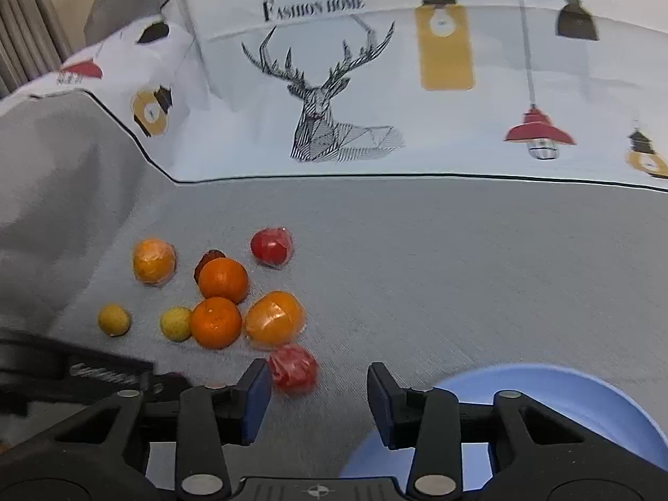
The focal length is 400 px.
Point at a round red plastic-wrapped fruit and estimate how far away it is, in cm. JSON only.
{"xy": [292, 365], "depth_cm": 22.9}
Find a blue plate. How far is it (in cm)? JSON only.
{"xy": [580, 397], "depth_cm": 18.4}
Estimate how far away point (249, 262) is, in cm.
32.9
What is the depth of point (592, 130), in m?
0.34
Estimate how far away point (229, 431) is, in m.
0.09
